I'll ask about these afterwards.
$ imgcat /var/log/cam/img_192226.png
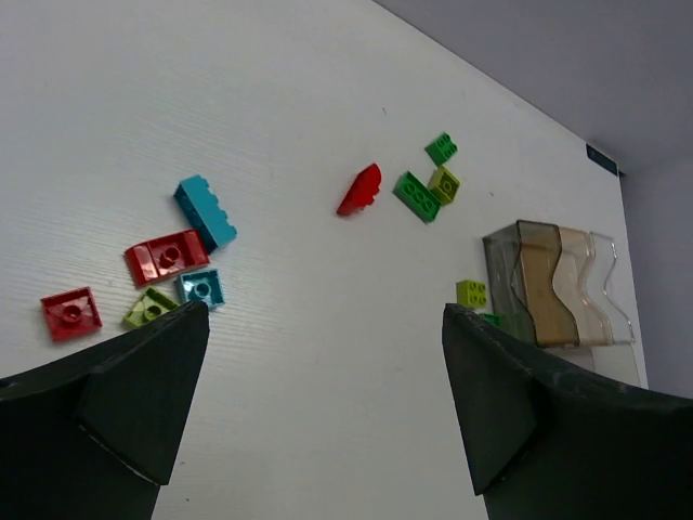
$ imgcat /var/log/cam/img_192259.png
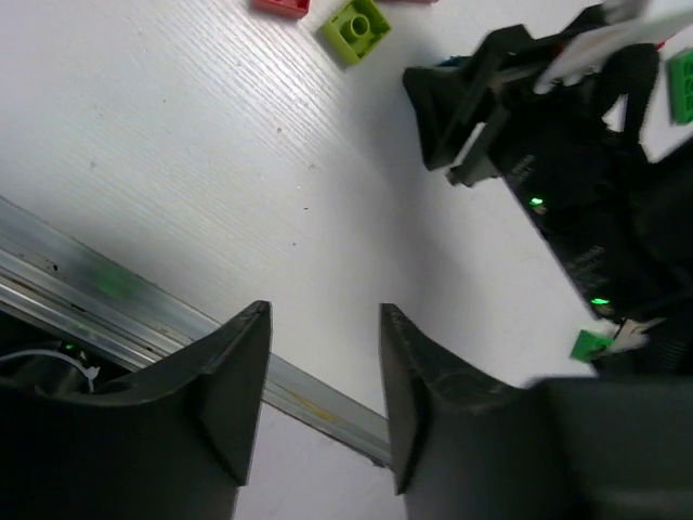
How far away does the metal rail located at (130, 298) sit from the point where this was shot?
It's 29.0 cm away.
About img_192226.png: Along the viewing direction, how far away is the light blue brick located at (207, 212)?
36.1 cm from the camera.
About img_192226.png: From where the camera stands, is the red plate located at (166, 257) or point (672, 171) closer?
It looks like the red plate located at (166, 257) is nearer.
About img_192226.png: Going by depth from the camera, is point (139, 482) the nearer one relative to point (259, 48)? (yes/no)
Yes
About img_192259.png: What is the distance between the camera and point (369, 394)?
About 38.2 cm from the camera.
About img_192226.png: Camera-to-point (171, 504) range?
32.6 cm or so.
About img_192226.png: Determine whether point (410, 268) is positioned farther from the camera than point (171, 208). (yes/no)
Yes
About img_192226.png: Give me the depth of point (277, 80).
Roughly 46.8 cm.
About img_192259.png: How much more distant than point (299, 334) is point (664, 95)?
5.6 cm, approximately.
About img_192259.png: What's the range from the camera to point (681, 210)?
Around 16.4 cm.
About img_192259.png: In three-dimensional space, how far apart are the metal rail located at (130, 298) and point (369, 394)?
It's about 21.6 cm.
